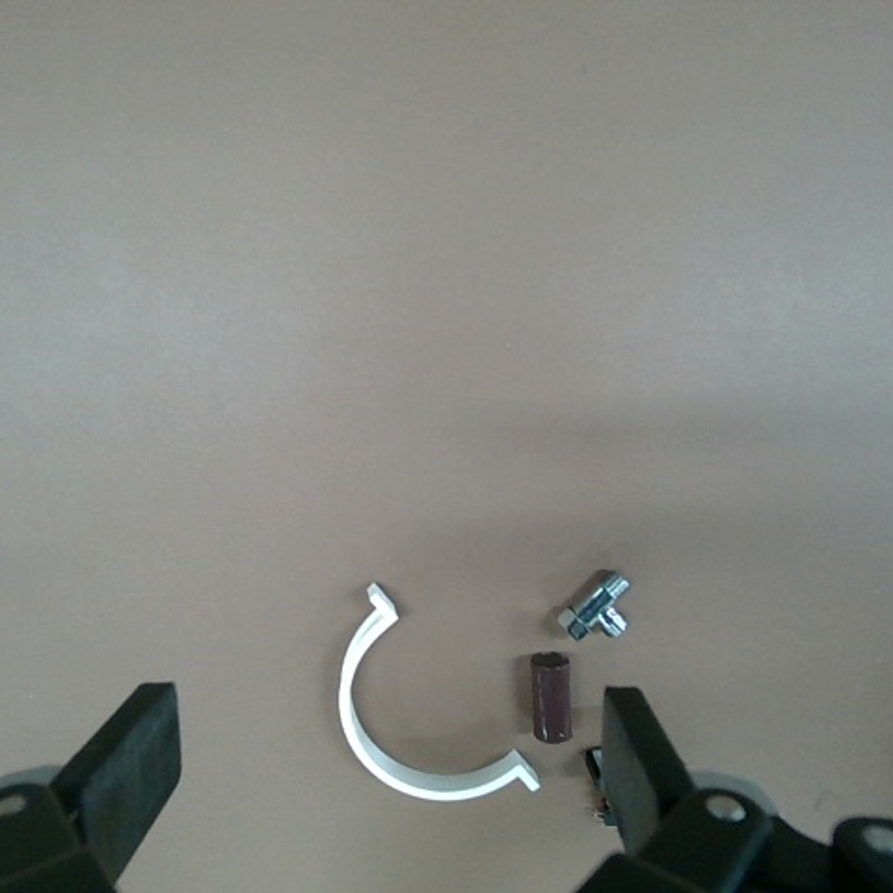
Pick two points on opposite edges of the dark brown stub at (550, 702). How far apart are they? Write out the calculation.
True span ~ 6.7 cm
Edges: (549, 652), (552, 743)
Span in the image = sqrt((552 - 549)**2 + (743 - 652)**2) = 91 px
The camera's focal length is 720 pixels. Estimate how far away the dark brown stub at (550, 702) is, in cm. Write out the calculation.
Depth = focal length * true span / span in the image = 720 * 6.7 / 91 = 53.0 cm
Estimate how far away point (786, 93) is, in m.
0.523
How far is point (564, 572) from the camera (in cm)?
55.2
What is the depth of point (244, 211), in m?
0.506
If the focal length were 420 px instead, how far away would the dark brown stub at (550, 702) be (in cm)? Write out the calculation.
Depth = focal length * true span / span in the image = 420 * 6.7 / 91 = 30.9 cm
